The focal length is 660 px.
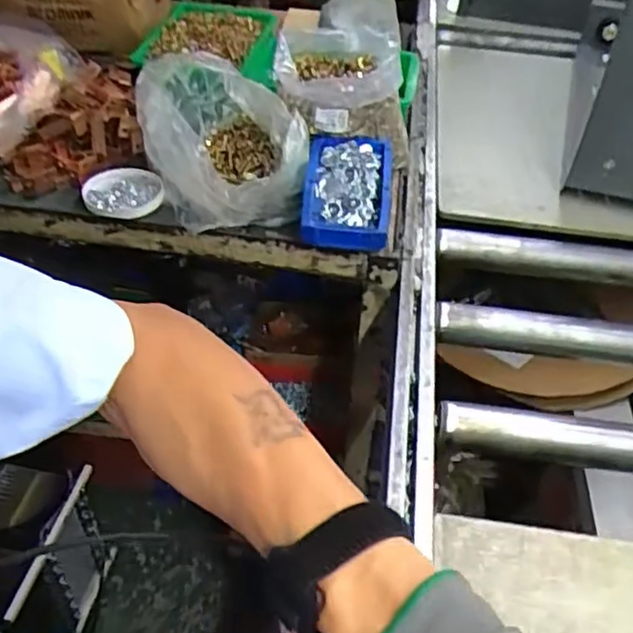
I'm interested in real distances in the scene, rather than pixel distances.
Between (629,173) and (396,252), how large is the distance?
1.121ft

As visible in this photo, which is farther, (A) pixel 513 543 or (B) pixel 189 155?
(B) pixel 189 155

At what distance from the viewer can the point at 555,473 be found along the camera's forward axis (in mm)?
1287

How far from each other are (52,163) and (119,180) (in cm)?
9.1

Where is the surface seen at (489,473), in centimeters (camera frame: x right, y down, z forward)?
(34.8, 31.5, 133.1)

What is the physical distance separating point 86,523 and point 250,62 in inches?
31.43

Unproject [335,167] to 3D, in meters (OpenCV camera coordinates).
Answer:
(0.023, -0.181, 0.804)

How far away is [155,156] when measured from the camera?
829mm

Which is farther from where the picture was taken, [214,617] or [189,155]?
[214,617]

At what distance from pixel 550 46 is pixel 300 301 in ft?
2.311

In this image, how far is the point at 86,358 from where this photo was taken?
333mm

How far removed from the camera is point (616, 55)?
0.771 m

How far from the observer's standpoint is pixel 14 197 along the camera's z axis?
0.814 m

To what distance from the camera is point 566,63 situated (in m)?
1.219

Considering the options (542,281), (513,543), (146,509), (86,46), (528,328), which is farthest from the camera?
(146,509)

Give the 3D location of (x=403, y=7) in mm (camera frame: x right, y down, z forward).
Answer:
(156, -550, 1182)

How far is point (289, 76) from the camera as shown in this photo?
0.792 metres

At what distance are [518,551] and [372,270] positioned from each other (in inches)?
14.43

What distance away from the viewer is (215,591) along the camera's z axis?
1.257 metres

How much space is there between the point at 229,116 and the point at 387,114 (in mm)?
207

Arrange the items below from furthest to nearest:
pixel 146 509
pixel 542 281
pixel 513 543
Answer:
pixel 146 509
pixel 542 281
pixel 513 543

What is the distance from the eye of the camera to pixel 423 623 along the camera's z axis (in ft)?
0.819

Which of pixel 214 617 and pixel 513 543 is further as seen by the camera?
pixel 214 617
